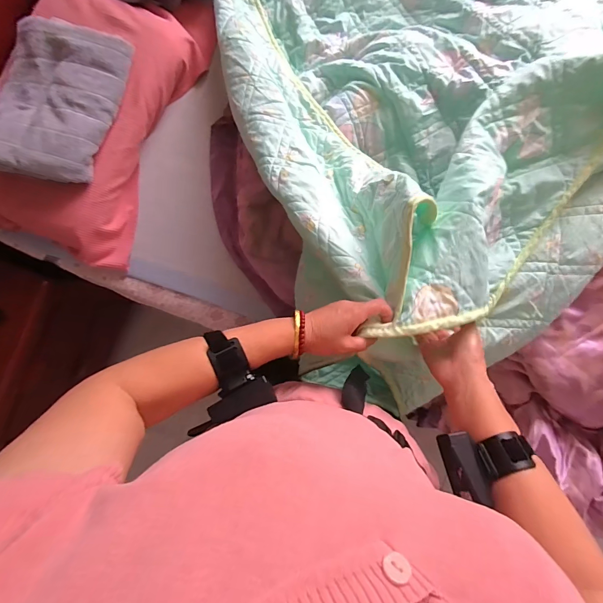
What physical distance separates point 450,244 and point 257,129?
42.5cm

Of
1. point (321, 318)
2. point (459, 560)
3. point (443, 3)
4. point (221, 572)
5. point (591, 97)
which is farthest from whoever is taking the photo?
point (443, 3)

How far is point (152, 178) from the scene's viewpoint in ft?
2.799

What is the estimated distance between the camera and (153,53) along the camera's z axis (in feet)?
2.461

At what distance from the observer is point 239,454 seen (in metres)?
0.180

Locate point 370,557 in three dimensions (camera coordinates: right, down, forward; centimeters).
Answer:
(3.1, 11.3, 15.8)

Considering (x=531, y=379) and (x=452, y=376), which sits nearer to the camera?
(x=452, y=376)

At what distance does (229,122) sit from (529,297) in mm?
686

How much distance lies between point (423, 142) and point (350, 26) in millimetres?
381

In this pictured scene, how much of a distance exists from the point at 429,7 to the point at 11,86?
0.946 metres

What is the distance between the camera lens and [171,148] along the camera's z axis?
85.2 centimetres

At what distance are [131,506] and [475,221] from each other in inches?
17.07

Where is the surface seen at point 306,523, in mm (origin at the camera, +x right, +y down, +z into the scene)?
(3, 100, 162)

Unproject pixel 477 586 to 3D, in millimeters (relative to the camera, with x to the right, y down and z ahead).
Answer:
(79, 127, 158)

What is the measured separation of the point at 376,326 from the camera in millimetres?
421

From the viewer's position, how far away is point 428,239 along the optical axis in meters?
0.450

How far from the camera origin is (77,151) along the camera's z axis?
722mm

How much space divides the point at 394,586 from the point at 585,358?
25.90 inches

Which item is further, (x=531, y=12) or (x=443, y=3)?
(x=443, y=3)

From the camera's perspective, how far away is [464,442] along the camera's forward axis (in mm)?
353

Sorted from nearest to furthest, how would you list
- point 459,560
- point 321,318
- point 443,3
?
point 459,560 → point 321,318 → point 443,3

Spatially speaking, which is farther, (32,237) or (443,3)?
(32,237)

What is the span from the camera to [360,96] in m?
0.708
